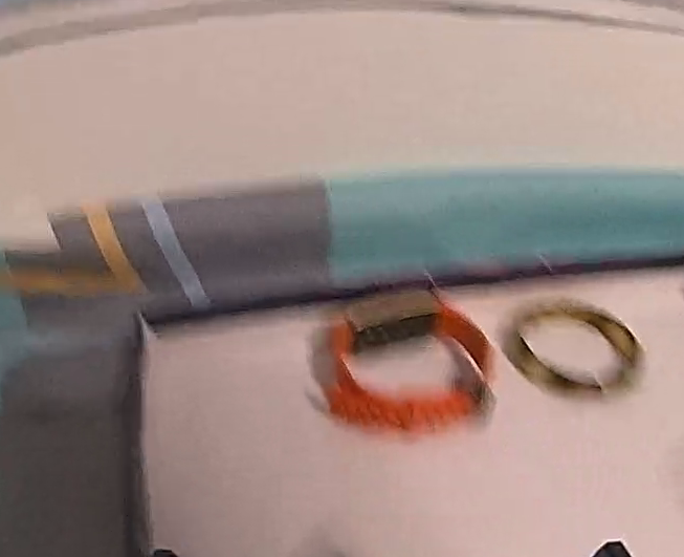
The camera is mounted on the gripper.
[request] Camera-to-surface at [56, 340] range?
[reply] 11.9 inches
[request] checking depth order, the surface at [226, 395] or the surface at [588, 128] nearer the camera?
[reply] the surface at [226, 395]
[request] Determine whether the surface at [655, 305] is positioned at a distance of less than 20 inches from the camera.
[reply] yes
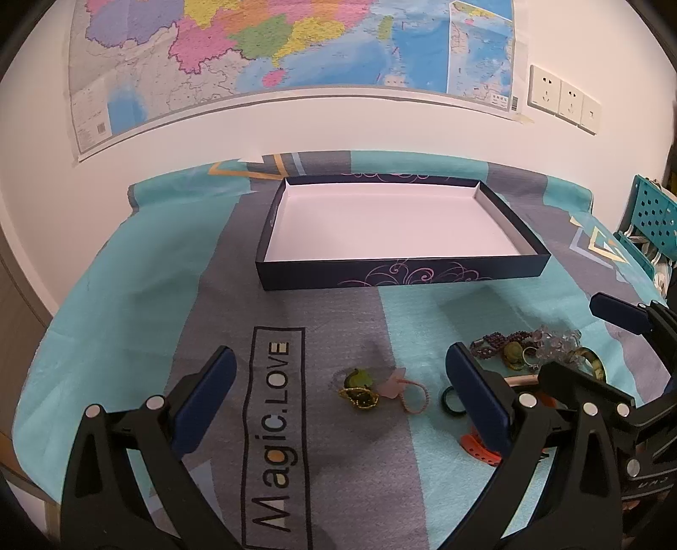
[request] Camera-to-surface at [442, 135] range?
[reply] 15.0 inches
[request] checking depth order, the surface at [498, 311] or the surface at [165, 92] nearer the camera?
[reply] the surface at [498, 311]
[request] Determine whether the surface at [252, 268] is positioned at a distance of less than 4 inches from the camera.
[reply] no
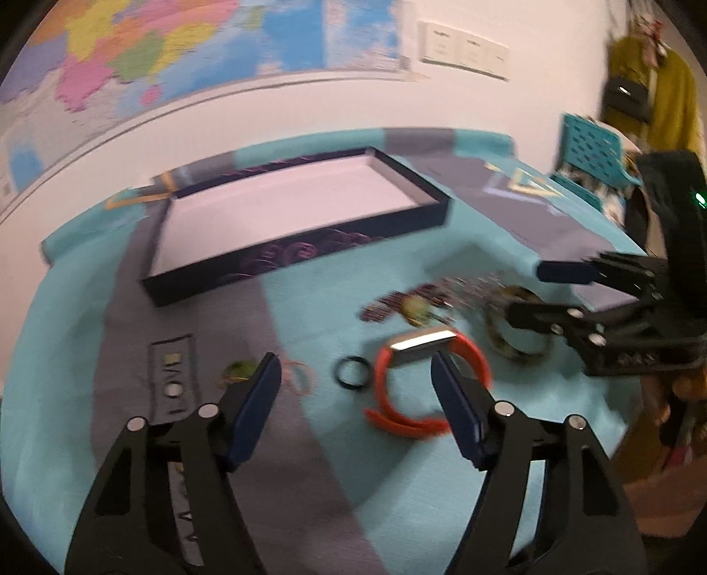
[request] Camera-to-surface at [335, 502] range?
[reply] 4.0 inches
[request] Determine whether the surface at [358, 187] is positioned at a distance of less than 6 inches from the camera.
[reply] no
